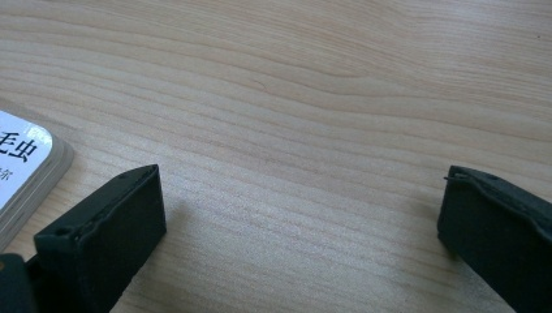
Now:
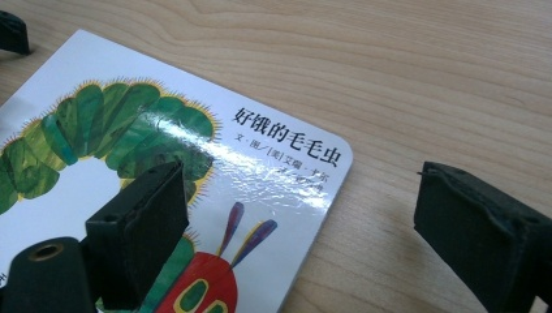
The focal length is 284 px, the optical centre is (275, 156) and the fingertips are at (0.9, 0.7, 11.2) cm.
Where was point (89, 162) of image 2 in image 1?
out of view
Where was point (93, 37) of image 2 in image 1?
out of view
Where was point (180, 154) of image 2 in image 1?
out of view
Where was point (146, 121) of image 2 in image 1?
out of view
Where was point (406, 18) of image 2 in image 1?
[178, 7]
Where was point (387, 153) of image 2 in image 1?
[114, 143]
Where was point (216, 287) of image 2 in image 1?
out of view
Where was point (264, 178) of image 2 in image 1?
out of view
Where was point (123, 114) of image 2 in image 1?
out of view
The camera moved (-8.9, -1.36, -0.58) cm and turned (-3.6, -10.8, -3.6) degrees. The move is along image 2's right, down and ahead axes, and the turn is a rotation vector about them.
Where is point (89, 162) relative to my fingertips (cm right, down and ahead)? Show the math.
Match in image 1: out of view, so can't triangulate
Estimated depth ≈ 13.1 cm
Right of the camera = (x − centre x) × depth ÷ focal length = (89 − 275) × 13.1 ÷ 284 = -8.6 cm
Down from the camera = (y − centre y) × depth ÷ focal length = (162 − 156) × 13.1 ÷ 284 = 0.3 cm
From the fingertips = (right, down, depth) − fingertips = (-8.6, 0.3, 13.1) − (0.9, 0.7, 11.2) = (-9.5, -0.4, 1.9) cm
Between the fingers? no
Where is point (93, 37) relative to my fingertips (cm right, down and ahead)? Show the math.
Match in image 1: out of view, so can't triangulate
Estimated depth ≈ 17.0 cm
Right of the camera = (x − centre x) × depth ÷ focal length = (93 − 275) × 17.0 ÷ 284 = -10.9 cm
Down from the camera = (y − centre y) × depth ÷ focal length = (37 − 156) × 17.0 ÷ 284 = -7.1 cm
From the fingertips = (right, down, depth) − fingertips = (-10.9, -7.1, 17.0) − (0.9, 0.7, 11.2) = (-11.8, -7.8, 5.8) cm
Between the fingers? no
